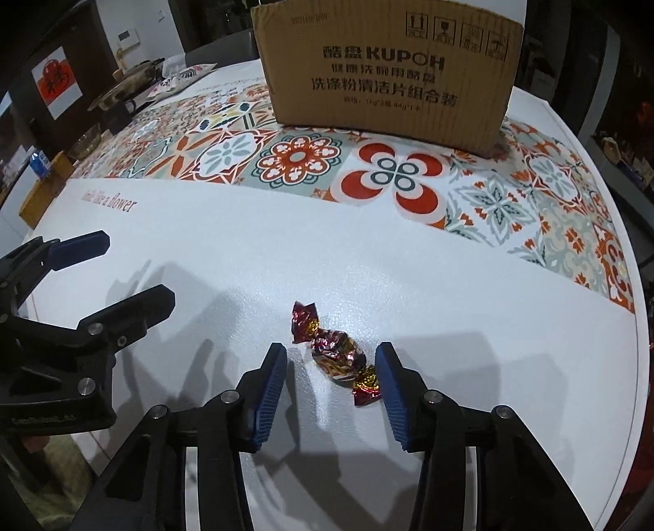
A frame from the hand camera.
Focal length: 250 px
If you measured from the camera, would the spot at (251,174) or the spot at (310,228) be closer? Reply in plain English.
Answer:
Of the spot at (310,228) and the spot at (251,174), the one nearer the lens is the spot at (310,228).
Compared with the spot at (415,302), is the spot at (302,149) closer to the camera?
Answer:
No
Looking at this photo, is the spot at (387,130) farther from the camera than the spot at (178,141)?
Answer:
No
